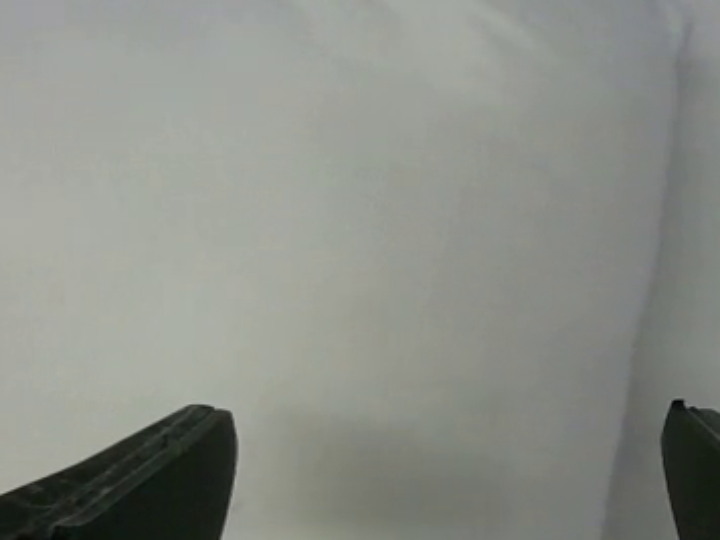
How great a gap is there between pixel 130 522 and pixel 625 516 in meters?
0.311

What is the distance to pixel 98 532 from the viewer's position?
0.094m

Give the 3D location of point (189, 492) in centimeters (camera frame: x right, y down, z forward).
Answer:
(-2.7, 3.5, 12.8)

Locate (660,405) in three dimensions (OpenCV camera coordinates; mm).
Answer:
(141, 64, 360)

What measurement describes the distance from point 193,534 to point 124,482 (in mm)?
30

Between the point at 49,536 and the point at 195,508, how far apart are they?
0.047m

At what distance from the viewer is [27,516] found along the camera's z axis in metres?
0.092

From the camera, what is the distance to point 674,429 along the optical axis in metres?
0.140

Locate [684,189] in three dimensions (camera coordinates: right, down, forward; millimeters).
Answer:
(153, -39, 364)

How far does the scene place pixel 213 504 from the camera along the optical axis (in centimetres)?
14.2

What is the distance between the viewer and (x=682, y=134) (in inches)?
14.37

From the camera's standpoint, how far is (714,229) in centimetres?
36.1

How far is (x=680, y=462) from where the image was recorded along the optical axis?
134 mm

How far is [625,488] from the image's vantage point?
1.183 ft

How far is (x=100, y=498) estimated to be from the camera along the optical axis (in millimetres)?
98
